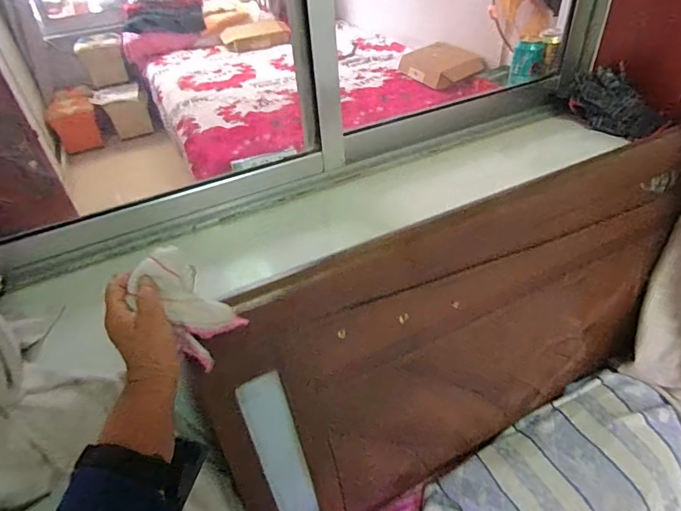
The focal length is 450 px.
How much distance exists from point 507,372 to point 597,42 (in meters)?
0.733

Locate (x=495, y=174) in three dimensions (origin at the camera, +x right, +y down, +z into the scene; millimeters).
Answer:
(296, -155, 859)

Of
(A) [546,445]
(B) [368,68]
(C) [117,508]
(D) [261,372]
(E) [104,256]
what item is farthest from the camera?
(B) [368,68]

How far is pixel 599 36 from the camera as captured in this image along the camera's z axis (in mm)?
962

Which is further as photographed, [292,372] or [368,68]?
[368,68]

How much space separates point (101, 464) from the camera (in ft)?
1.198

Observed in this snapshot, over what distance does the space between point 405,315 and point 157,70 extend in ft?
8.270

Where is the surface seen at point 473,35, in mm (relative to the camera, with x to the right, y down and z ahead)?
(724, -1198, 2442)

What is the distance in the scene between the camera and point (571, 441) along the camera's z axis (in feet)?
2.786

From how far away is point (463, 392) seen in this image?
80.2cm

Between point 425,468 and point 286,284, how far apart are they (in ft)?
1.732

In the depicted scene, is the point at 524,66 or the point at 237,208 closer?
the point at 237,208

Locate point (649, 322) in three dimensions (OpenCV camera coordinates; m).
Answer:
(0.592, 0.128, 0.860)

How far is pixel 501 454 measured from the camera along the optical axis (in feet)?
2.798

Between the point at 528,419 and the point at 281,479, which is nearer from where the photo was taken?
the point at 281,479

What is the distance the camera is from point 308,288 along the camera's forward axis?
0.588 metres

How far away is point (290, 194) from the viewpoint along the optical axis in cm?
84.0

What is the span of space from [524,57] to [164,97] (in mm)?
2008

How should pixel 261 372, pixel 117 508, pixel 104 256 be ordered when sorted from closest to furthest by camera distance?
pixel 117 508 < pixel 261 372 < pixel 104 256

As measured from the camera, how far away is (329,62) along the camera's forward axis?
0.751 meters

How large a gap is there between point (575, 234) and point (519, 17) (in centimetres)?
114.0

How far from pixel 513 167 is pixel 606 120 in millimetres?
243

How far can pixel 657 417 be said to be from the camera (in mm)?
855
